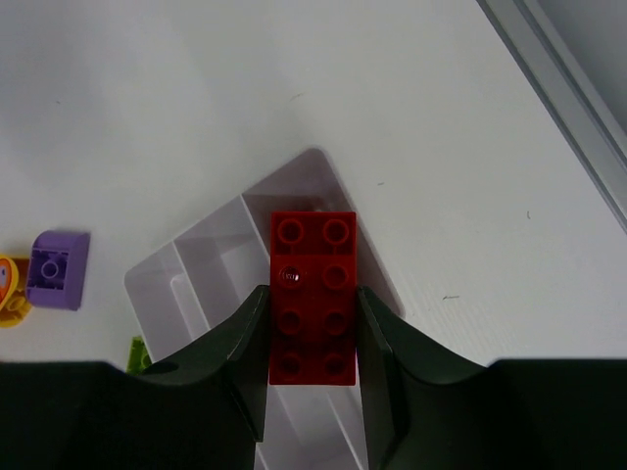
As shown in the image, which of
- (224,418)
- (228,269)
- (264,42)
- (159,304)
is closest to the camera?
(224,418)

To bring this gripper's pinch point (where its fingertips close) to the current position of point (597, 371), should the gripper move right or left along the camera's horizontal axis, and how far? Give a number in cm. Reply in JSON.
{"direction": "right", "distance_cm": 2.7}

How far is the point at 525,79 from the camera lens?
321 mm

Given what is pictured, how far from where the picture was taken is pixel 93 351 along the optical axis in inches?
12.09

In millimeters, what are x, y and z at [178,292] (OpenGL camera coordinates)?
(-115, -42, -311)

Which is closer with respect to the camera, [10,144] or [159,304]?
[159,304]

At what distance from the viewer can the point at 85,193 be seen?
321mm

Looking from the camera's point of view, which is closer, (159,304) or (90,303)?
(159,304)

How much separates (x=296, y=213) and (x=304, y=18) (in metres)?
0.27

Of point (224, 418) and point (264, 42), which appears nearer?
point (224, 418)

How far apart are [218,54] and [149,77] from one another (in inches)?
2.49

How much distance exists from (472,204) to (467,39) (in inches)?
5.62

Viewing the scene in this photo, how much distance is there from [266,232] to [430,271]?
155 mm

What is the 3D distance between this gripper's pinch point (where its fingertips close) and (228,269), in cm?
17.4

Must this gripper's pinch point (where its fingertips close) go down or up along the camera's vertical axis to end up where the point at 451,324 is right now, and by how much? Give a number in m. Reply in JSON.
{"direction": "down", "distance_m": 0.045}

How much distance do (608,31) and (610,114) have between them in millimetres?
64

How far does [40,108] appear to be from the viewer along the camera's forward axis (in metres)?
0.33

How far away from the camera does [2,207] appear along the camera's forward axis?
0.32 m

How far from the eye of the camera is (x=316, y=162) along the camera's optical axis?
192 millimetres

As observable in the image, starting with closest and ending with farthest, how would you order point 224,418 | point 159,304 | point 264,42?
point 224,418 → point 159,304 → point 264,42

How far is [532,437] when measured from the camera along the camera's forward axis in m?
0.03

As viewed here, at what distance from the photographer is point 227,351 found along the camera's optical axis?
0.280 ft

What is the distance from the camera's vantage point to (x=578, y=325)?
300 millimetres

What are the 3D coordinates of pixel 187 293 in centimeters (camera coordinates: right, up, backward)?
(-10.7, -4.3, -31.0)

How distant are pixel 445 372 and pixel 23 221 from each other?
1.219ft

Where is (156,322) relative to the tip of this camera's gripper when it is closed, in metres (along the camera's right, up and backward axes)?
(-0.109, -0.035, -0.112)

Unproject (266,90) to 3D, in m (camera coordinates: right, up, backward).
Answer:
(-0.046, 0.127, -0.326)
